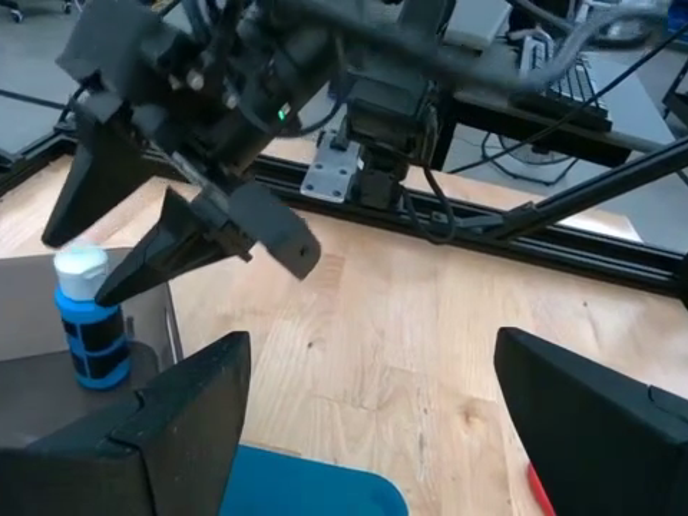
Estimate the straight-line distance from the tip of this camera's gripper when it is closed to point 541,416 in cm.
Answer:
3.9

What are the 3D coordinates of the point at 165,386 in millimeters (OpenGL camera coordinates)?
(-29, -21, -75)

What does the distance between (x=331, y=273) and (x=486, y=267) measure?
0.17 meters

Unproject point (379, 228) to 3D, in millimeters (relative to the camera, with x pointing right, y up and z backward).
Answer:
(39, 32, -520)

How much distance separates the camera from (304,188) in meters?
0.52

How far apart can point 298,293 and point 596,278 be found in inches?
13.33

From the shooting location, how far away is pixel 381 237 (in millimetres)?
509

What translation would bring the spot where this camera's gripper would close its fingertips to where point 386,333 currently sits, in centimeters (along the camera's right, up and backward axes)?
(3.0, -4.4, -28.9)

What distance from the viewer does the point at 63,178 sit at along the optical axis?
48.6cm

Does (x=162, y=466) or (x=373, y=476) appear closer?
(x=162, y=466)

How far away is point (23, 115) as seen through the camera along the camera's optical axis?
7.702 feet

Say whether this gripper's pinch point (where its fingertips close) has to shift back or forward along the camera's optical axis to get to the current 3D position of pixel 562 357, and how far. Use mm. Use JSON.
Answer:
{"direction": "back", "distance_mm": 22}

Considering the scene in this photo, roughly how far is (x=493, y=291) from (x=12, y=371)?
41.3 cm

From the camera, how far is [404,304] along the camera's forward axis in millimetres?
431

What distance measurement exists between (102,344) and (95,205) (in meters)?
0.09

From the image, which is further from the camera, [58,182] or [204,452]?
[58,182]

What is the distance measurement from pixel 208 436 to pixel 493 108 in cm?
78.0

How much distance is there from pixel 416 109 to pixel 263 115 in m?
0.25

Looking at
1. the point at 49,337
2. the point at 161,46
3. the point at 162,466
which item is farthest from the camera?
the point at 49,337

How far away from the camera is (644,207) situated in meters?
2.74

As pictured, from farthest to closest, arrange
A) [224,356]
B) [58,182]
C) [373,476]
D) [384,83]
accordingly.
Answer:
[58,182]
[384,83]
[373,476]
[224,356]

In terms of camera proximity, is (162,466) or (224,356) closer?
(162,466)

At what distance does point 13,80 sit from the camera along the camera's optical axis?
2.61m

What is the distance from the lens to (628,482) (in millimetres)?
67

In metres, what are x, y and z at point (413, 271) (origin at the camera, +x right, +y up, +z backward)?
(0.070, -0.014, -0.473)

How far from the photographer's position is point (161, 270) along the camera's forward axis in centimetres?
22.9

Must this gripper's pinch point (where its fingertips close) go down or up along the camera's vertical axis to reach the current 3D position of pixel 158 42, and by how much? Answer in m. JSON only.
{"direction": "up", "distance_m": 0.101}
